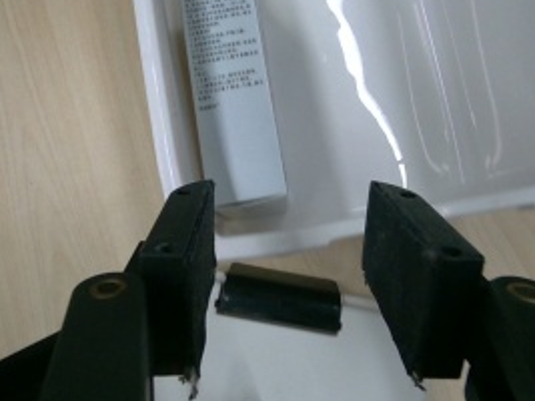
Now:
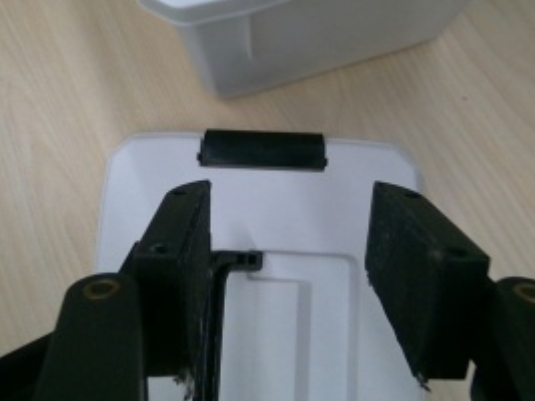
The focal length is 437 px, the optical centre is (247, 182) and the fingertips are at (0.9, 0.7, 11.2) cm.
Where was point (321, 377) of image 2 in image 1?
out of view
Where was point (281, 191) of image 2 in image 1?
[293, 349]
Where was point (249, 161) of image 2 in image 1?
[265, 315]
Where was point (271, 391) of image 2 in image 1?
out of view
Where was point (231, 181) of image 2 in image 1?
[245, 332]
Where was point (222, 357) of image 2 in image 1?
out of view
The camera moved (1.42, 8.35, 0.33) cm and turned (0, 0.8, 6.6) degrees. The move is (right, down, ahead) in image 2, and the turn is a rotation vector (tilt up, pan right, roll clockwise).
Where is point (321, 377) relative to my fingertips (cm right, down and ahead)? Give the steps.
Same point in image 1: out of view, so can't triangulate
Estimated depth ~ 22.5 cm
Right of the camera ~ 3.8 cm
Down from the camera ~ 10.2 cm
From the fingertips = (right, down, depth) - fingertips = (3.8, 10.2, 22.5) - (0.9, 0.7, 11.2) = (2.9, 9.5, 11.3) cm
Would closing now pinch that exact spot? no
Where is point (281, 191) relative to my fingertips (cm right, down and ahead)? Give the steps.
Same point in image 1: (293, 349)
Lens distortion: small
Corrected for the turn = (293, 349) rotated by (0, -0.8, -6.6) degrees = (306, 343)
Disparity in y = 343 - 191 = 152 px
Pixels from centre = 343 - 182 = 161 px
Depth = (focal length * move down - pixels from centre * move ahead) / disparity = (437 * 8.35 - 161 * 0.33) / 152 = (3648.95 - 53.13) / 152 = 3595.82 / 152 = 23.7 cm
Right of the camera = (x - centre x) * depth / focal length = (281 - 247) * 23.7 / 437 = 1.8 cm
Down from the camera = (y - centre y) * depth / focal length = (191 - 182) * 23.7 / 437 = 0.5 cm
From the fingertips = (right, down, depth) - fingertips = (1.8, 0.5, 23.7) - (0.9, 0.7, 11.2) = (0.9, -0.2, 12.5) cm
Would closing now pinch that exact spot? no
